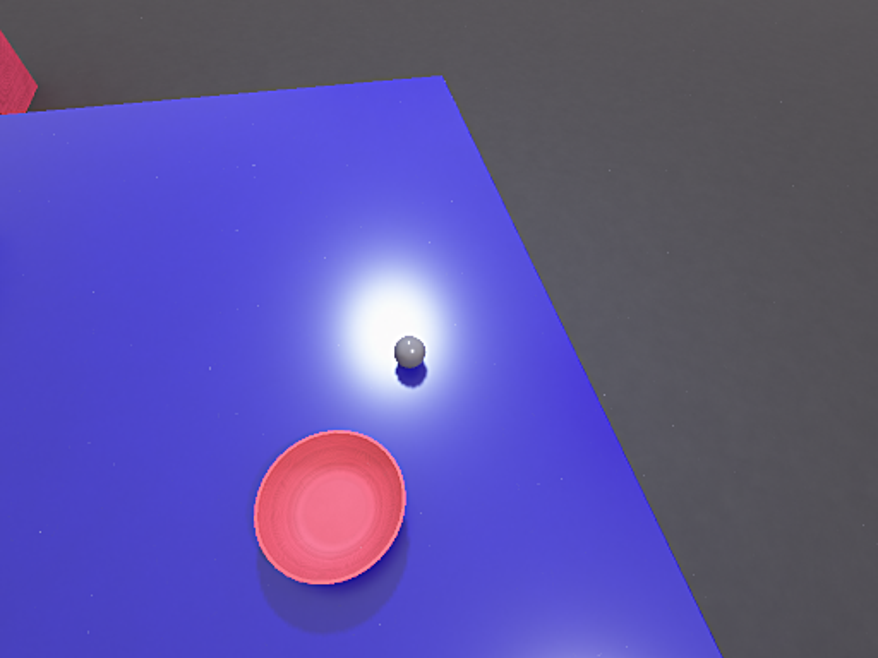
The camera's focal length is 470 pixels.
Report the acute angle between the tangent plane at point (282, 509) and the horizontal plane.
42°.
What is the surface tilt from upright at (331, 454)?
45°.
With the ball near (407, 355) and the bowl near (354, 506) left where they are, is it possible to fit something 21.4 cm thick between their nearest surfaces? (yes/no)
No.
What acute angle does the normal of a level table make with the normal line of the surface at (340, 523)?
0°.
